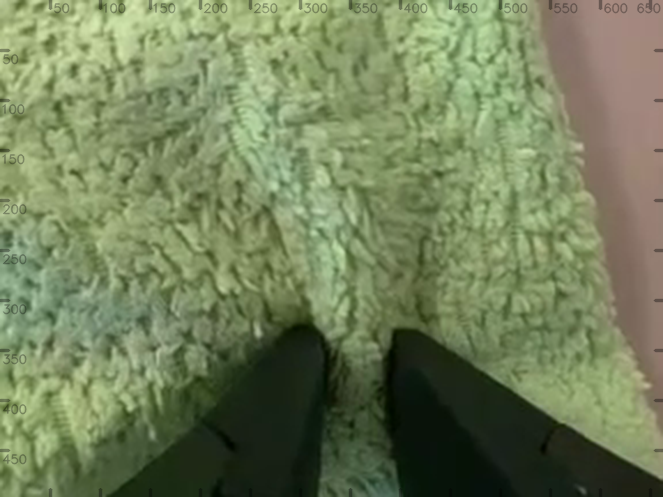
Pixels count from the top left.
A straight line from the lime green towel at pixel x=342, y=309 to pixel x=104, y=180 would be 35 mm long.
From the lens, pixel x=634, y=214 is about 115 mm away.
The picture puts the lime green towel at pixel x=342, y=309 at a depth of 98 mm.
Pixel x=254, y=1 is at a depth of 97 mm.
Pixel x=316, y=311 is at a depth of 98 mm.
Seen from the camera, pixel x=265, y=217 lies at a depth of 97 mm.
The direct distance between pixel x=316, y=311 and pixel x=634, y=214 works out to 52 mm.
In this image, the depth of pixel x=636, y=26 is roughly 114 mm.
